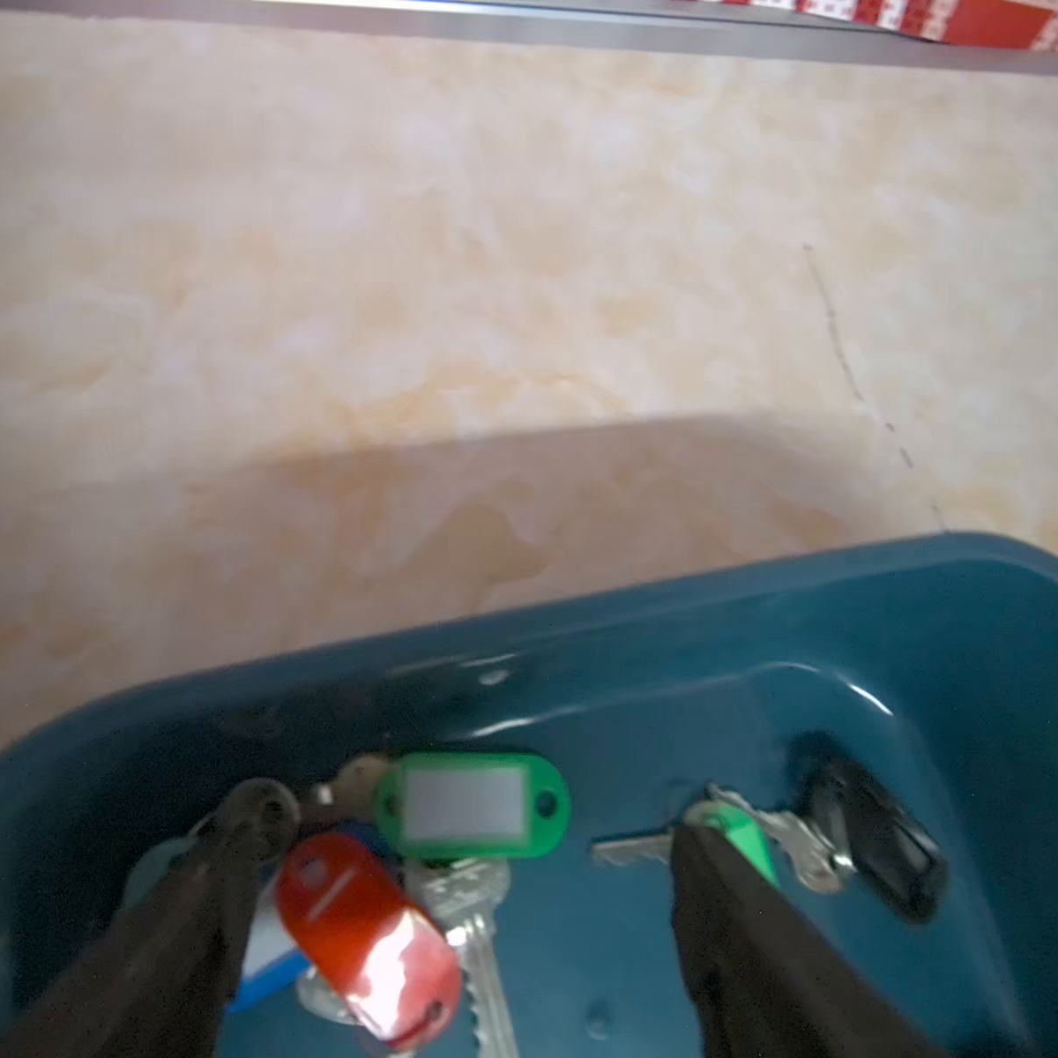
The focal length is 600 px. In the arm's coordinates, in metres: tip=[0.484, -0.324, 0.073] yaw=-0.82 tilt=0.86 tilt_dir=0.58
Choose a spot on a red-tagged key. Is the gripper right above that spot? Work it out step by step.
Red-tagged key: at (369, 933)
Spot straight below the gripper: (418, 831)
Error right in the picture ≈ -0.011 m
Error up in the picture ≈ -0.019 m
Picture right, in the arm's axes = (cos(yaw), sin(yaw)) = (cos(-0.82), sin(-0.82)) = (0.682, -0.731)
Picture up, in the arm's axes = (-sin(yaw), cos(yaw)) = (0.731, 0.682)
Move = error right * picture right + error up * picture up = -0.011 * (0.682, -0.731) + (-0.019) * (0.731, 0.682) = (-0.021, -0.005) m
New position = tip + move = (0.484, -0.324) + (-0.021, -0.005) = (0.463, -0.329) m
Length of the move = sqrt((-0.021)^2 + (-0.005)^2) = 0.022 m
Lined up (within 0.02 m)? 0.022 >= 0.02, so no
